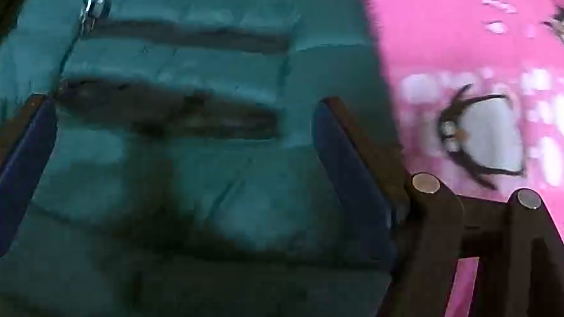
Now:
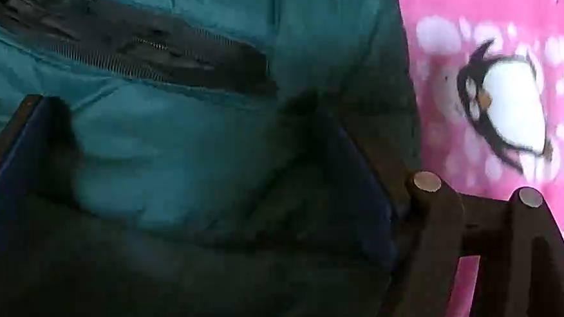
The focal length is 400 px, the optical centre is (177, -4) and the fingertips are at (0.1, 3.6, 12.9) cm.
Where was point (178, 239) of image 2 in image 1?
[198, 259]
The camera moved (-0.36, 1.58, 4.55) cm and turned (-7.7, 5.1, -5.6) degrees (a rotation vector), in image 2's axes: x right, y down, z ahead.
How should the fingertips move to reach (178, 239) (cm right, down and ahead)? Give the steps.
Match in image 1: (198, 259)
Lens distortion: too large to triangulate
Depth by eye ≈ 8.7 cm
Right of the camera ≈ 0.0 cm
Down from the camera ≈ 6.1 cm
From the fingertips = (right, down, depth) - fingertips = (0.0, 6.1, 8.7) - (0.1, 3.6, 12.9) = (-0.1, 2.5, -4.2) cm
Is that point where the fingertips would close? maybe
